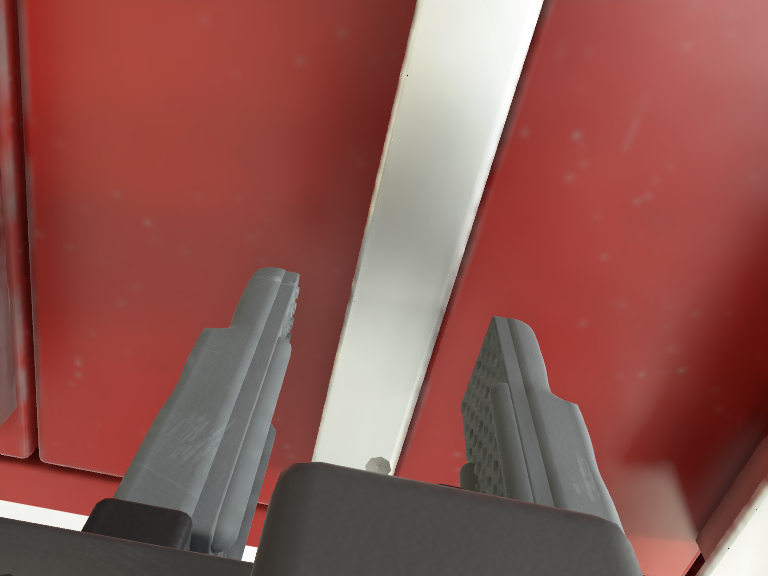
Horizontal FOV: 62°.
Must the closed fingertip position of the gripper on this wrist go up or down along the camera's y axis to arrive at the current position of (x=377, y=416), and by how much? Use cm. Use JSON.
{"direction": "down", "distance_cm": 2.1}

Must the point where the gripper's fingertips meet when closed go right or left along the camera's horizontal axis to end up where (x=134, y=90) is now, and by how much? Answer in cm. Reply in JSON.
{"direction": "left", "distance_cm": 6.5}

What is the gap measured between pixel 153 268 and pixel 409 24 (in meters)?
0.102

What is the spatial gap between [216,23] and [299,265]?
0.224 ft

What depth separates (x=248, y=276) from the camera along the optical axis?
193mm

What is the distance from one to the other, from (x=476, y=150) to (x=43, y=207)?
0.127 m

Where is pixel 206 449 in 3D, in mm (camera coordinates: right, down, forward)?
(-26, 24, 94)

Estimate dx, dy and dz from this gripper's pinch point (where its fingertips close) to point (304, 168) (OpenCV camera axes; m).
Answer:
(-0.022, -0.046, 0.018)

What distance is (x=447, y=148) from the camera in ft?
0.450

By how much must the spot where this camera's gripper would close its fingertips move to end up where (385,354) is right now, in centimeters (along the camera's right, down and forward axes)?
(0.0, 0.4, 0.5)

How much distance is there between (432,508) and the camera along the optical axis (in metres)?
0.053

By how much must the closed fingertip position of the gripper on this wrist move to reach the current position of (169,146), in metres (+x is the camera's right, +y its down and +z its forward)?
(-0.058, -0.051, 0.017)

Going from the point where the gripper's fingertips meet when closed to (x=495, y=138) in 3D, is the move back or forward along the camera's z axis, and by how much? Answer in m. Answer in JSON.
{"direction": "back", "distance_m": 0.022}

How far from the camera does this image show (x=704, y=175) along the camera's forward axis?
6.78 inches

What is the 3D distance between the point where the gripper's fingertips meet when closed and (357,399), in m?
0.022

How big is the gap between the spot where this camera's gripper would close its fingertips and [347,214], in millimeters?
43

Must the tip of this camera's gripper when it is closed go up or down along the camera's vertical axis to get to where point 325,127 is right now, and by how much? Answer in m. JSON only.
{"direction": "up", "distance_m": 0.056}

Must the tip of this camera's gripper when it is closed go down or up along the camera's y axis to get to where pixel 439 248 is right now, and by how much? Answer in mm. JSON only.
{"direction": "up", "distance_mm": 22}

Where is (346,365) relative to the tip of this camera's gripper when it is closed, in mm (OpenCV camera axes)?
(-10, 7, 7)

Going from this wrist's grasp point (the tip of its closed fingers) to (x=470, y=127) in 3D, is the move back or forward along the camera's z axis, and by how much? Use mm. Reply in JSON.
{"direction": "back", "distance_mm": 23}
